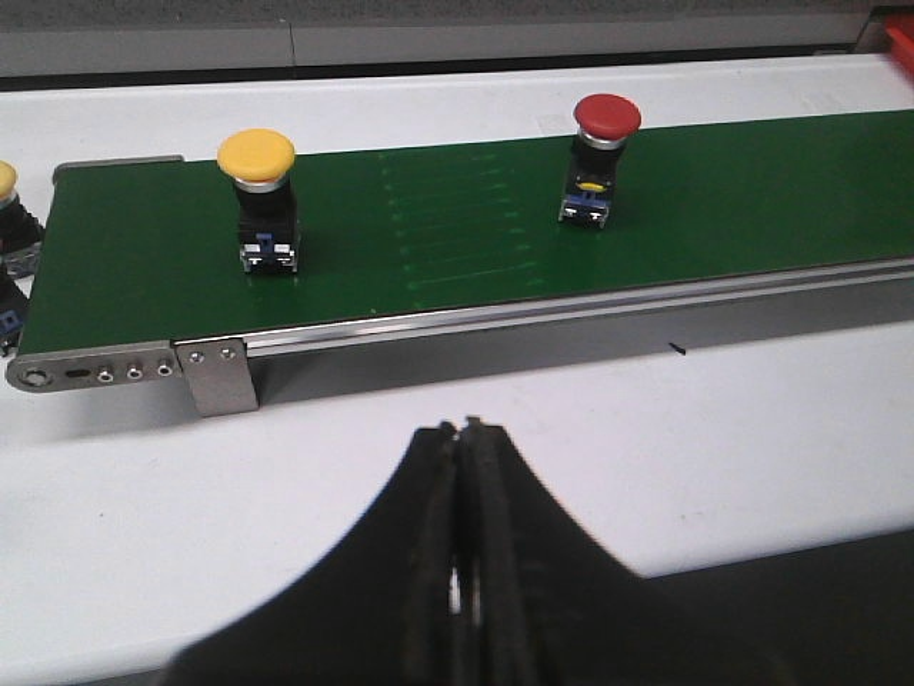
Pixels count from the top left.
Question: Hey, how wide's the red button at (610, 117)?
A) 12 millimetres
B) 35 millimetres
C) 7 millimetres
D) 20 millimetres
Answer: B)

